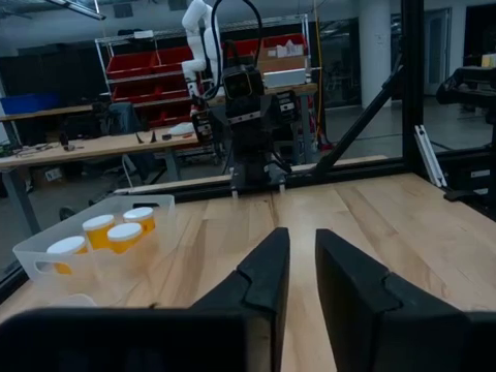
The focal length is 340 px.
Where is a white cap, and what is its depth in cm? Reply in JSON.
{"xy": [126, 231], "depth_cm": 46.3}
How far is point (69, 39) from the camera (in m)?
4.24
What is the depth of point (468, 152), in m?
0.79
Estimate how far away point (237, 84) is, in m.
0.58
